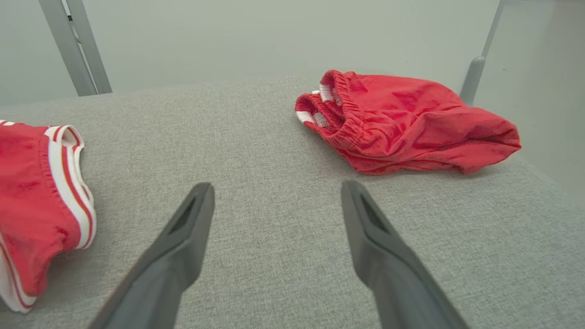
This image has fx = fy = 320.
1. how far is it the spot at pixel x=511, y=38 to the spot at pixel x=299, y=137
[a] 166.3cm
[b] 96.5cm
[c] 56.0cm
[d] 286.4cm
d
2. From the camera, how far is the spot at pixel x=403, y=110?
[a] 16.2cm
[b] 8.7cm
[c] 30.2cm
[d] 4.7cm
c
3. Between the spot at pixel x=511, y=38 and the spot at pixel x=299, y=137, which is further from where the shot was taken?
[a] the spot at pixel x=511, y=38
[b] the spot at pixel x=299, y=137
a
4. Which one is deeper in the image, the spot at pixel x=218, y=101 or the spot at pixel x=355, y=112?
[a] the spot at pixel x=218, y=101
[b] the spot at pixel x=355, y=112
a
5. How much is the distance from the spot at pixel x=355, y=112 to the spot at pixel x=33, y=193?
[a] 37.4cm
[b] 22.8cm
b
